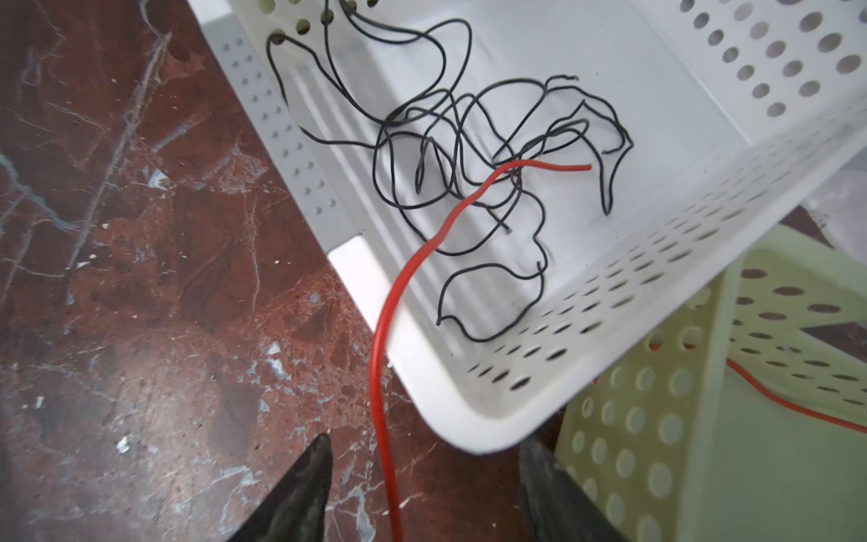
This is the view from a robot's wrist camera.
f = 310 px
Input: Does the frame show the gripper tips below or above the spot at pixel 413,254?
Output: Below.
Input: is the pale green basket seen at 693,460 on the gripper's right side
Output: Yes.
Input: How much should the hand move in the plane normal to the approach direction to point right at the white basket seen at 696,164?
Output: 184 mm to the right, then 57 mm up.
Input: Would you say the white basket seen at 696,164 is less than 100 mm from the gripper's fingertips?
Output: No.
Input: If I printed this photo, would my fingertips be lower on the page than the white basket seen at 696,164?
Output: Yes.
